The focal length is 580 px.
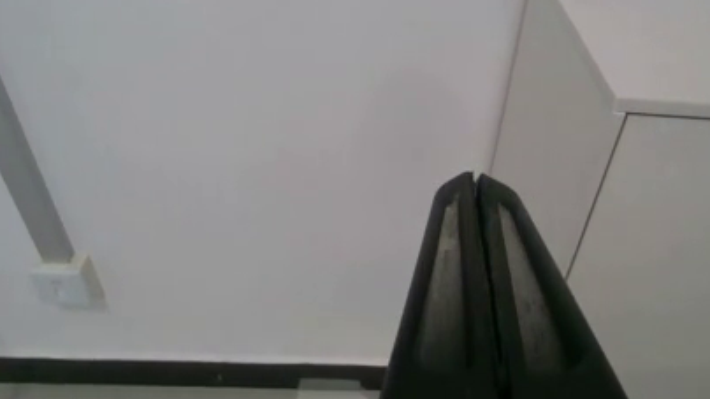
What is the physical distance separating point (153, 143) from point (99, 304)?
34.9 centimetres

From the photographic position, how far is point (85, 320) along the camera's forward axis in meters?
0.983

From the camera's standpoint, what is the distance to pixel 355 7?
2.039 feet

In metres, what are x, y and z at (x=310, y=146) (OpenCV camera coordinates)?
(-0.053, -0.066, 0.735)

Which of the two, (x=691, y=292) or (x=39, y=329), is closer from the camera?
(x=691, y=292)

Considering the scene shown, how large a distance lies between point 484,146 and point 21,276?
2.340 ft

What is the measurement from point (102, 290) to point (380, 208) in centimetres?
46.2

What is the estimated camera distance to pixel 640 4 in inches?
18.71

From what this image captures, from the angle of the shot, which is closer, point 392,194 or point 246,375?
point 392,194

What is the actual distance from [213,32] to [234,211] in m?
0.256

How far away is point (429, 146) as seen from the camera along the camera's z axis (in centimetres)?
72.5

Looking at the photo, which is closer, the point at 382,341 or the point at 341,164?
the point at 341,164

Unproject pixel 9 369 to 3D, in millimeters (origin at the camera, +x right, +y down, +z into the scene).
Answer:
(-597, 299, 1069)

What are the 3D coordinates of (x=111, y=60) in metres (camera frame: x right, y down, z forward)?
(-0.268, -0.155, 0.683)

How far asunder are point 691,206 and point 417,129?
378 millimetres

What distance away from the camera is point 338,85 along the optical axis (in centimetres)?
67.9

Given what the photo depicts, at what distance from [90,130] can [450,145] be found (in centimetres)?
44.1

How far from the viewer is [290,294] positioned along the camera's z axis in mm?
916

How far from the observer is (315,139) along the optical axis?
2.391 ft

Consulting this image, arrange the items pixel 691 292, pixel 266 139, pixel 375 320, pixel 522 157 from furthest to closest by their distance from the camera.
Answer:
pixel 375 320 → pixel 266 139 → pixel 522 157 → pixel 691 292

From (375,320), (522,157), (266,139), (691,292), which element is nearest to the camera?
(691,292)

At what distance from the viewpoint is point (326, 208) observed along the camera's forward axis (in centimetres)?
79.9

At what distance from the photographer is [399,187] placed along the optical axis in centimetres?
76.7
